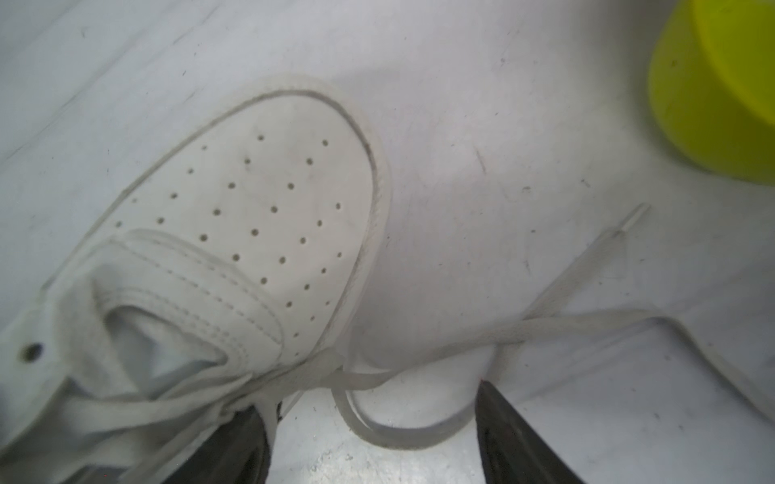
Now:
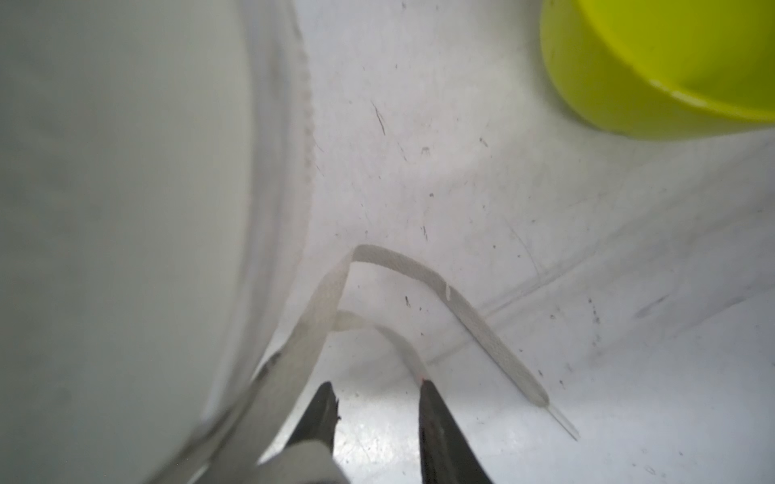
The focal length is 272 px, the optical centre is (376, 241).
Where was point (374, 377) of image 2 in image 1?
hidden
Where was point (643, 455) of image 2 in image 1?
out of view
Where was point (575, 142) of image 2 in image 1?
[684, 185]
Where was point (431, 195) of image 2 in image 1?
[533, 231]
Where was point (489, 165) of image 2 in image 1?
[592, 204]
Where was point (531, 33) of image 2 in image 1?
[631, 81]
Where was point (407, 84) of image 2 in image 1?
[507, 129]
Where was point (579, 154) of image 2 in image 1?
[689, 196]
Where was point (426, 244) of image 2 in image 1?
[528, 277]
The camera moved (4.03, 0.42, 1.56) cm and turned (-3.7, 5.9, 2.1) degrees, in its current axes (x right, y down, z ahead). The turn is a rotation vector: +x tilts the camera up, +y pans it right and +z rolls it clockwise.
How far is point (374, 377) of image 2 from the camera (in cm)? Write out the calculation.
In image 1: hidden, so can't triangulate
Estimated depth ≈ 12.9 cm
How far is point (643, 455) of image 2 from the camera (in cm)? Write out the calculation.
In image 1: out of view, so can't triangulate
Estimated depth ≈ 11.6 cm
